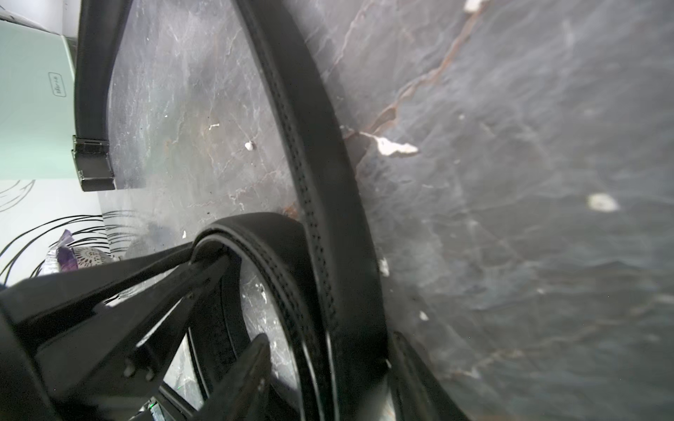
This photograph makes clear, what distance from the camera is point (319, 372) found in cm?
8.3

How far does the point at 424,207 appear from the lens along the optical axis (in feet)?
0.27

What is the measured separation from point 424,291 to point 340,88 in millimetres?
81

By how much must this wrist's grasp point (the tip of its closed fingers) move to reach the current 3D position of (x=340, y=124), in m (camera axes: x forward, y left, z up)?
(0.005, -0.003, 0.084)

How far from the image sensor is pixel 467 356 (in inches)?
3.26

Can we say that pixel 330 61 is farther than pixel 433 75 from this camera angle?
Yes

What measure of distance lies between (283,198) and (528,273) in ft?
0.34

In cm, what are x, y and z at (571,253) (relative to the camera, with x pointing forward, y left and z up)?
(6.0, -6.2, -1.0)

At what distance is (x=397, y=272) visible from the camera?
0.313 ft

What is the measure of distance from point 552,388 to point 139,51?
364 mm

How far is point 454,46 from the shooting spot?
0.07m

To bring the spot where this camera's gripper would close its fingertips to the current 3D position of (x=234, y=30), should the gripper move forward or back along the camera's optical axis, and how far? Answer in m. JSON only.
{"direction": "forward", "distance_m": 0.039}

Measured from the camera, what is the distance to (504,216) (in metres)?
0.07

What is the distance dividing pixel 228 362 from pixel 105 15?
1.103 ft

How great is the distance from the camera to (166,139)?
0.22 meters

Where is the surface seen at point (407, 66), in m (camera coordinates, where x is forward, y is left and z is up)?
(0.075, -0.024, 0.043)

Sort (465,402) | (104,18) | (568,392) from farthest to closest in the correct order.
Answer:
(104,18) → (465,402) → (568,392)

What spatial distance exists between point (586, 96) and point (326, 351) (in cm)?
9.5

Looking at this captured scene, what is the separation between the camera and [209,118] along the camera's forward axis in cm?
16.6

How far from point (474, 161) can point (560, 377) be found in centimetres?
6.1

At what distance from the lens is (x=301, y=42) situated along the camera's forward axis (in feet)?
0.32

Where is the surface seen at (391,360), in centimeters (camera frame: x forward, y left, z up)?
(9.4, -2.4, -5.6)

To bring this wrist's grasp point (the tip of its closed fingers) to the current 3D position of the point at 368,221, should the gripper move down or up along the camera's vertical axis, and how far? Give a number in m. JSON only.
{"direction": "up", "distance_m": 0.046}

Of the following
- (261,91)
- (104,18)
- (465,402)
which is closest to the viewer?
(465,402)

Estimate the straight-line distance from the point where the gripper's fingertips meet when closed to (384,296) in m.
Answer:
0.03

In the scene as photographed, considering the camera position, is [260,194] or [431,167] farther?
[260,194]

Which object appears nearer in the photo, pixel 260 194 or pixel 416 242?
pixel 416 242
